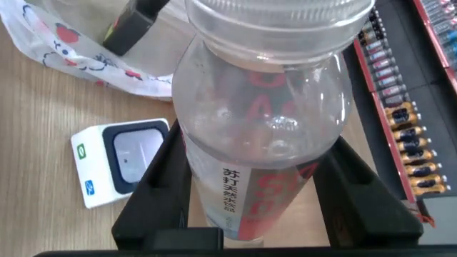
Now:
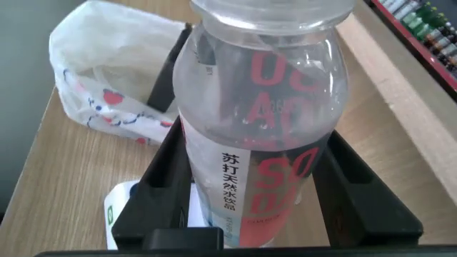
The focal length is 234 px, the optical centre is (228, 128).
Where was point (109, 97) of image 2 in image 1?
[63, 34]
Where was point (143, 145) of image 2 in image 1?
[101, 87]
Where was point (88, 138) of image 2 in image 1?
[44, 75]
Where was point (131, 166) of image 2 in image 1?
[92, 107]
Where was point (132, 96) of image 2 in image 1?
[87, 35]
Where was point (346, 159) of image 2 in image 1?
on the gripper
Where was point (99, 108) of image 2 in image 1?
[65, 52]
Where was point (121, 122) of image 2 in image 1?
[87, 68]
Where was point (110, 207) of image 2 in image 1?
[80, 145]
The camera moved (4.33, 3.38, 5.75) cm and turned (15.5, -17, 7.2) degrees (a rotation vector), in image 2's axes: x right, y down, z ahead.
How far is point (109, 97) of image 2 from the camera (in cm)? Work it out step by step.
Match in image 1: (63, 34)
Lens distortion: small
Without the rotation = (63, 34) rotated by (-15.5, 17, -7.2) degrees = (152, 123)
Parallax in x = 152 − 109 = 43 px
Pixels from centre = 152 − 228 = -76 px
Depth = (focal length × move right − pixels from centre × move ahead) / parallax = (234 × 4.33 − (-76) × 5.75) / 43 = (1013.22 − (-437)) / 43 = 1450.22 / 43 = 33.7 cm
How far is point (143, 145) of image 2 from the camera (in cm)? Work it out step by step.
Match in image 1: (101, 87)
Lens distortion: small
Without the rotation = (101, 87) rotated by (-15.5, 17, -7.2) degrees = (181, 162)
Parallax in x = 181 − 143 = 38 px
Pixels from centre = 181 − 228 = -47 px
Depth = (focal length × move right − pixels from centre × move ahead) / parallax = (234 × 4.33 − (-47) × 5.75) / 38 = (1013.22 − (-270.25)) / 38 = 1283.47 / 38 = 33.8 cm
